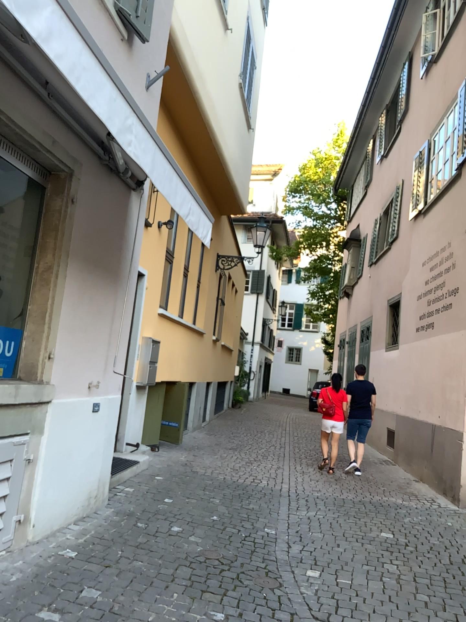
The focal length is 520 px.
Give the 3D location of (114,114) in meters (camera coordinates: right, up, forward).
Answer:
(-0.57, 0.91, 2.49)

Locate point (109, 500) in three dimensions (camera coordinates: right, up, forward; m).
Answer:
(-1.11, -1.77, 4.70)

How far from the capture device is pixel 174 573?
344 cm

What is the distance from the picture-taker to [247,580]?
351cm

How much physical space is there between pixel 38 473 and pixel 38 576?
26.6 inches

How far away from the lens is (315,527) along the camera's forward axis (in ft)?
15.6

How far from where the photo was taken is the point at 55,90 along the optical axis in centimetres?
333

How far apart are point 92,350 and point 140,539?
152 cm

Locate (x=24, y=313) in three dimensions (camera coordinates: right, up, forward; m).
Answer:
(-1.53, -0.07, 3.82)

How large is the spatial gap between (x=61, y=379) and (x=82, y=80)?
2.30m

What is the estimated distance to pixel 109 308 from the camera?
14.8 ft

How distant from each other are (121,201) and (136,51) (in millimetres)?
1298

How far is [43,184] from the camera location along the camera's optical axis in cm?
382

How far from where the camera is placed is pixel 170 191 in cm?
341

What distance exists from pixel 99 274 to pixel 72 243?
519mm

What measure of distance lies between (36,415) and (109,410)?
1125 mm

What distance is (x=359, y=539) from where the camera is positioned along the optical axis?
4.55 meters

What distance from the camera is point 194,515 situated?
4.66 meters
